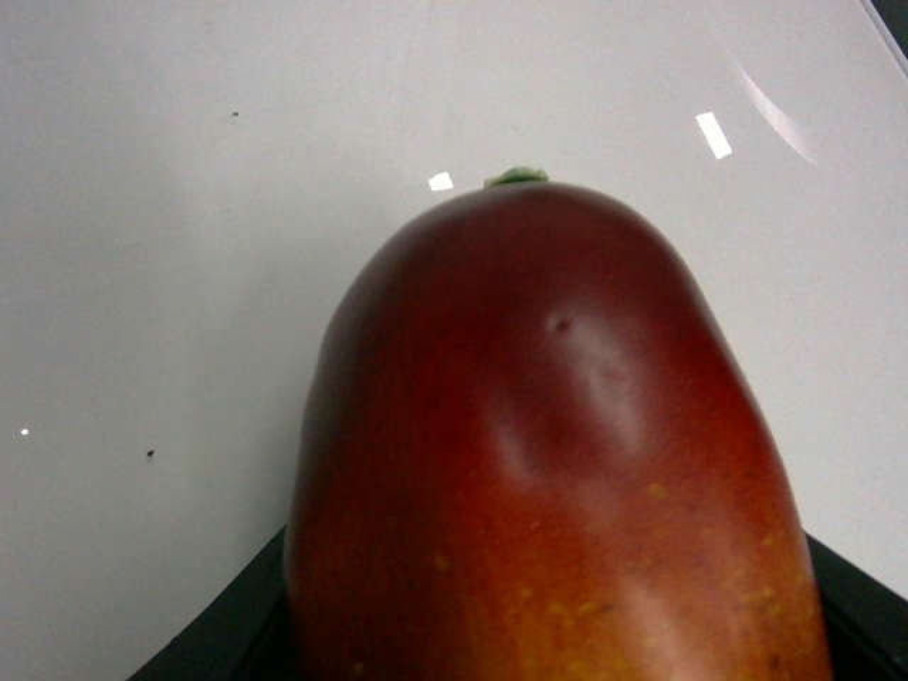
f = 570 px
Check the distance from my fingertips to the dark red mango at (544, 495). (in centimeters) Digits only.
4.2

